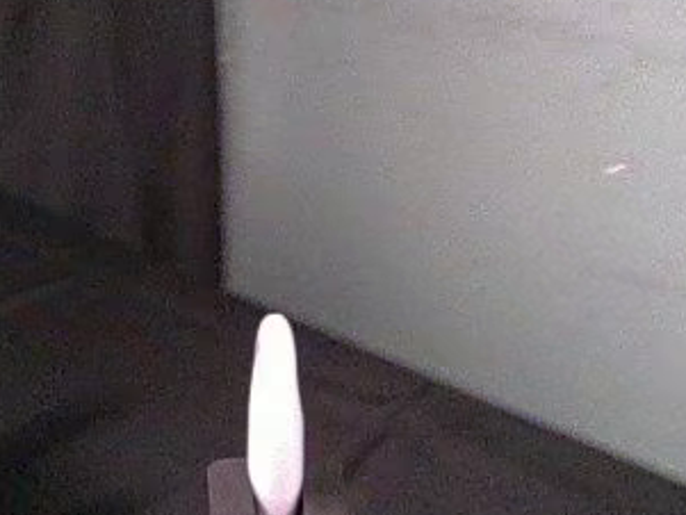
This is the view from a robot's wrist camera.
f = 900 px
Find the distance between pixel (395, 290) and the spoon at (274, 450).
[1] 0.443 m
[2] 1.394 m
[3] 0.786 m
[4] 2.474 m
3
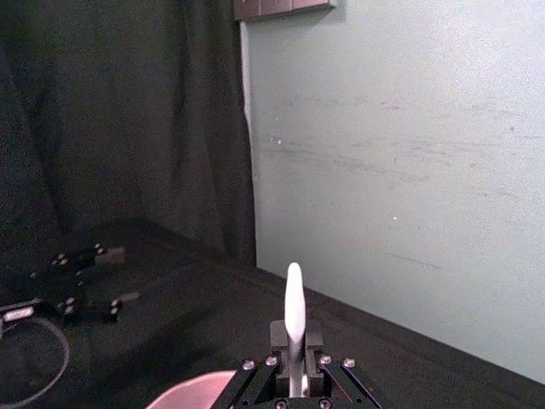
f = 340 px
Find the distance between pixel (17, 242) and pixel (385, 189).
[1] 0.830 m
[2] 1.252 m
1
